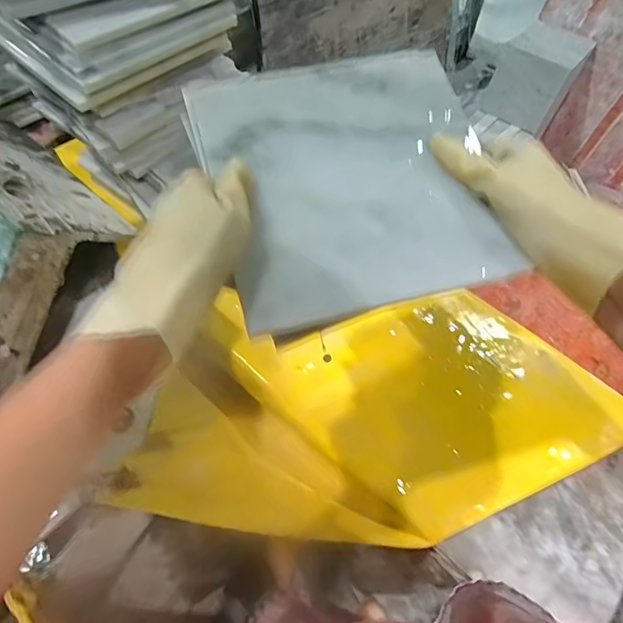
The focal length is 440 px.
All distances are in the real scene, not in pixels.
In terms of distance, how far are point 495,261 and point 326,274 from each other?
11.9 cm

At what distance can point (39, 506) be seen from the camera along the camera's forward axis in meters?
0.202

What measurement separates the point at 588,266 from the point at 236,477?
439 millimetres

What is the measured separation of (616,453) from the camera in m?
0.536

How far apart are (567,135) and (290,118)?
1582 millimetres

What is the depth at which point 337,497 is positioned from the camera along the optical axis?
525 mm

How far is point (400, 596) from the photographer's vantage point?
110.4cm

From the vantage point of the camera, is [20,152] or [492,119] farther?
[492,119]

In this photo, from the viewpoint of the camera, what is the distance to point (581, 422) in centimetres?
55.3

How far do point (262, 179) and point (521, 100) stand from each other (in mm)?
1346

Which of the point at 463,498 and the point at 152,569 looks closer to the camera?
the point at 463,498

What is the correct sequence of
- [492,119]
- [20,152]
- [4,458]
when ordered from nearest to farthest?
[4,458], [20,152], [492,119]

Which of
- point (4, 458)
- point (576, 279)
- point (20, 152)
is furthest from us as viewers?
point (20, 152)

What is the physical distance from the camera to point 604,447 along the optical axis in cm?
53.8

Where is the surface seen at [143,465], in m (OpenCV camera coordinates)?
(-0.195, 0.178, 0.511)

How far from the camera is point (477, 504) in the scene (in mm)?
494

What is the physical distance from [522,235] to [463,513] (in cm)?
33.7

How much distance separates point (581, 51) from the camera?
1320 mm

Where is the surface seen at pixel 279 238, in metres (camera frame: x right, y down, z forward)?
(-0.021, -0.048, 0.292)

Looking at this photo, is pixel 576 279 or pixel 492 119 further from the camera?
pixel 492 119

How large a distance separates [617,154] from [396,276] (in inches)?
63.14

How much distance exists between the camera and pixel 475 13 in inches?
77.74

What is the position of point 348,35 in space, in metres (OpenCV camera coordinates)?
(0.118, -0.871, 1.395)
